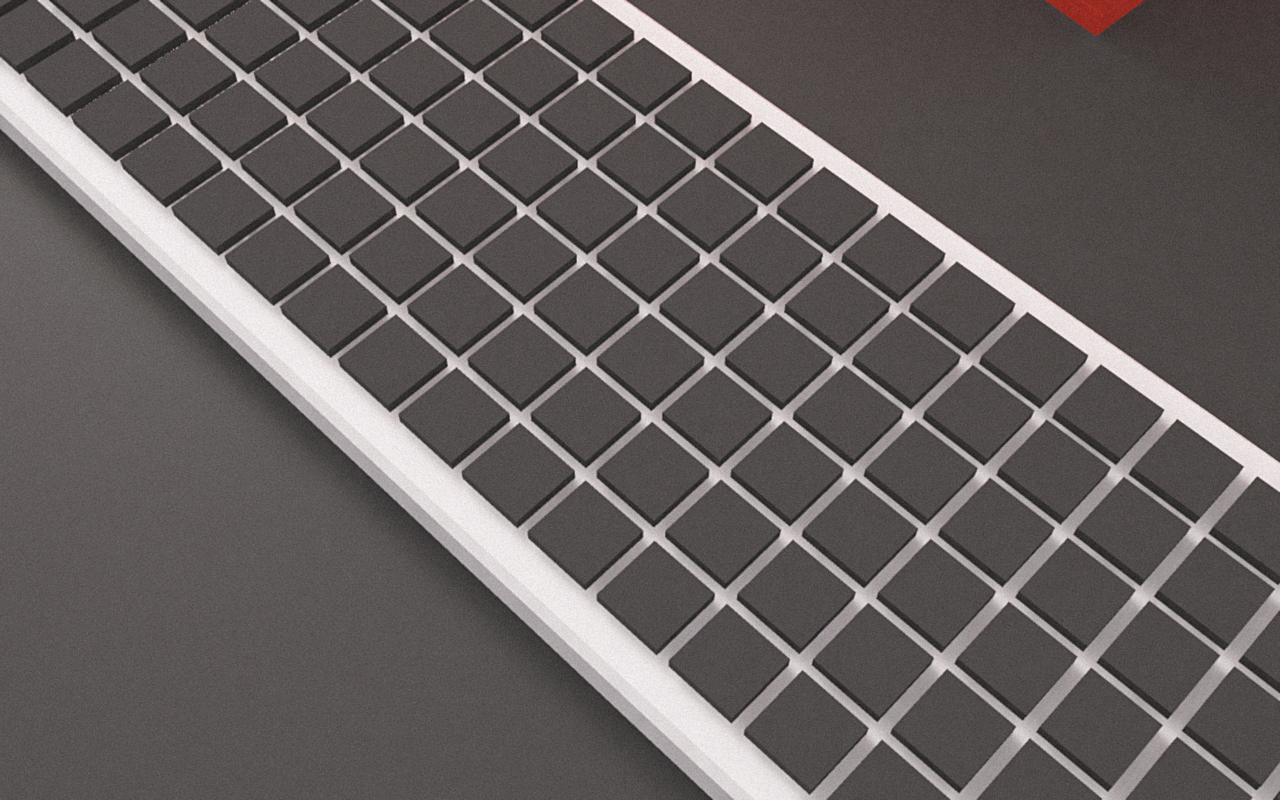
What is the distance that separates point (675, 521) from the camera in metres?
0.300

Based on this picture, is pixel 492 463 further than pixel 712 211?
No

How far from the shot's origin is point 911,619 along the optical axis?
290 millimetres

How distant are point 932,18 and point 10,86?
8.97 inches

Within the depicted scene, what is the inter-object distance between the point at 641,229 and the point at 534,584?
0.087 meters

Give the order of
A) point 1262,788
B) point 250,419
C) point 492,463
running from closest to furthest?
1. point 1262,788
2. point 492,463
3. point 250,419

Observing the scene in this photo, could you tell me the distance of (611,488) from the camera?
1.004ft

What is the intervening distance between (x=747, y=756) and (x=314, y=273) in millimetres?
140

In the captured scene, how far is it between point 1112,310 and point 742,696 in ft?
0.440

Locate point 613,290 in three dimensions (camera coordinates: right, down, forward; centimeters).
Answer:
(-0.6, -2.3, 32.9)

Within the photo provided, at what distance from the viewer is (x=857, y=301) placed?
0.328m

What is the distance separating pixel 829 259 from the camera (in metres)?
0.338

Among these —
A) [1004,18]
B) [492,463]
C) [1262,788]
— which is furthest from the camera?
[1004,18]

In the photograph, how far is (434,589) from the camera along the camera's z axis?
310mm

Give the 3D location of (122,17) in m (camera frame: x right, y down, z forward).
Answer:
(-0.125, -0.092, 0.369)

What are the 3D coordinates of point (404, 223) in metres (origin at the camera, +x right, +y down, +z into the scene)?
(-0.052, -0.039, 0.338)

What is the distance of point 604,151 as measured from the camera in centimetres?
35.3

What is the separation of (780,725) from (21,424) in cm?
17.5

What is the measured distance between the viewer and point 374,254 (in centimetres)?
33.3

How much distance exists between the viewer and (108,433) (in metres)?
0.328

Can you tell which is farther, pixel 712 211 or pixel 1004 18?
pixel 1004 18

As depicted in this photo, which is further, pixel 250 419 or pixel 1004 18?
pixel 1004 18

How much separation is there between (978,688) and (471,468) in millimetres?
106
